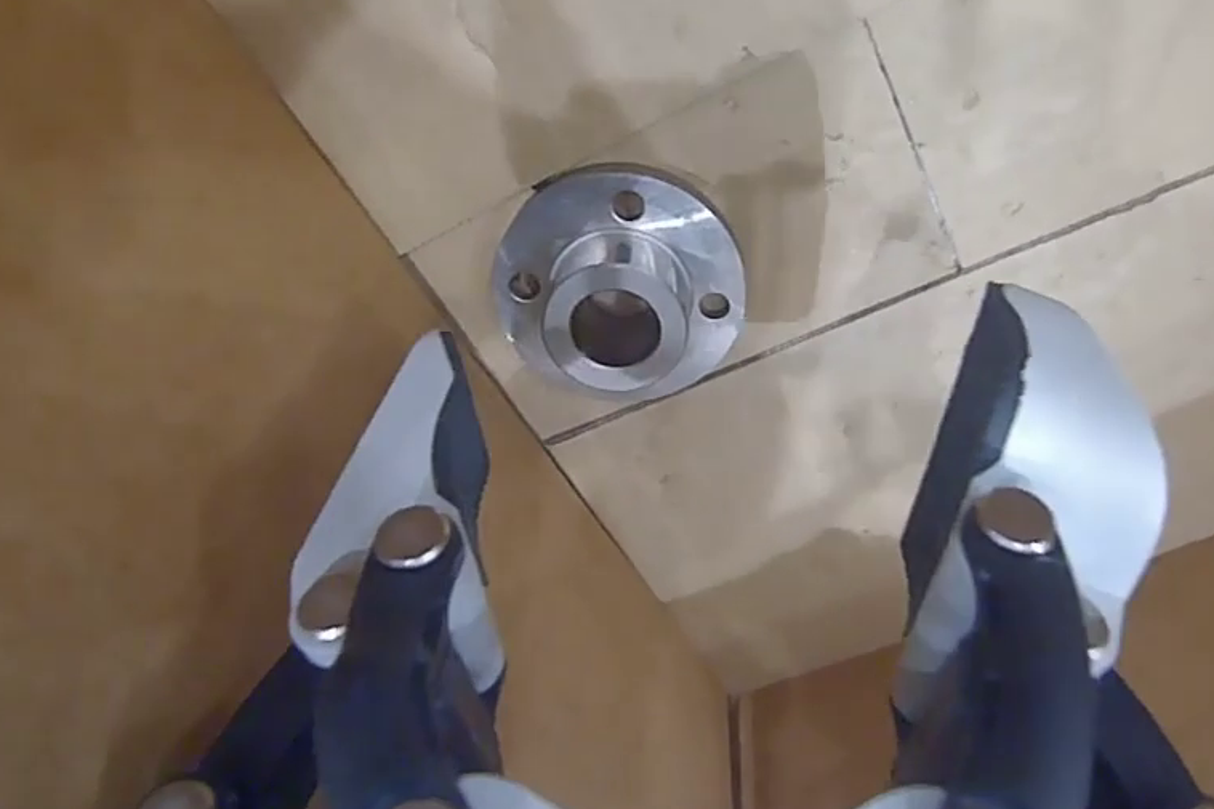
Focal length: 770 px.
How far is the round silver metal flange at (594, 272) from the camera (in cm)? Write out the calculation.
Actual size ≈ 5.5 cm
Edge pixels: (498, 244), (744, 317)
Apparent size = √((744 - 498)² + (317 - 244)²) = 257 px
Depth = focal length · actual size / apparent size = 770 · 5.5 / 257 = 16.5 cm
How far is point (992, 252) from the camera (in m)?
0.171
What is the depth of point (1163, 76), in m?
0.153
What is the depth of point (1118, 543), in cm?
8.6
